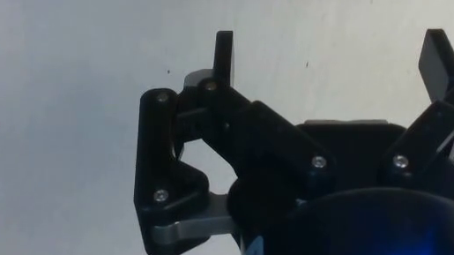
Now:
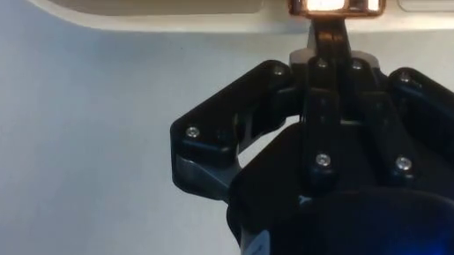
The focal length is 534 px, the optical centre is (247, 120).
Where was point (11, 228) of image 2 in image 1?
[7, 142]
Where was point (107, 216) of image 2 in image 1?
[103, 130]
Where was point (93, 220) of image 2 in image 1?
[89, 134]
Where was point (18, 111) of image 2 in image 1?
[2, 23]
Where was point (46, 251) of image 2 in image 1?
[45, 165]
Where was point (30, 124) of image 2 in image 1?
[16, 37]
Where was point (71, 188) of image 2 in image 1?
[64, 102]
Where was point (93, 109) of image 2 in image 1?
[80, 21]
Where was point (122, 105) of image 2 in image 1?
[110, 16]
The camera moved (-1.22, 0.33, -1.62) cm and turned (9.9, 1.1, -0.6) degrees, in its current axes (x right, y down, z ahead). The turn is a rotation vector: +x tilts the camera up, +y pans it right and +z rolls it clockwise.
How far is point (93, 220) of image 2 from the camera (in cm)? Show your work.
Same point in image 1: (89, 134)
Lens distortion: small
Without the rotation = (89, 134) rotated by (-9.9, -1.1, 0.6) degrees = (74, 226)
Shift in x = 74 - 93 = -19 px
Pixels from centre = 74 - 247 = -173 px
Depth = (focal length × move right - pixels from centre × move ahead) / shift = (534 × (-1.22) - (-173) × (-1.62)) / (-19) = (-651.48 - 280.26) / (-19) = -931.74 / (-19) = 49.0 cm
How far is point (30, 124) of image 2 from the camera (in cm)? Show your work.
Same point in image 1: (16, 37)
Lens distortion: small
Without the rotation = (16, 37) rotated by (-9.9, -1.1, 0.6) degrees = (7, 127)
Shift in x = 7 - 30 = -23 px
Pixels from centre = 7 - 247 = -240 px
Depth = (focal length × move right - pixels from centre × move ahead) / shift = (534 × (-1.22) - (-240) × (-1.62)) / (-23) = (-651.48 - 388.8) / (-23) = -1040.28 / (-23) = 45.2 cm
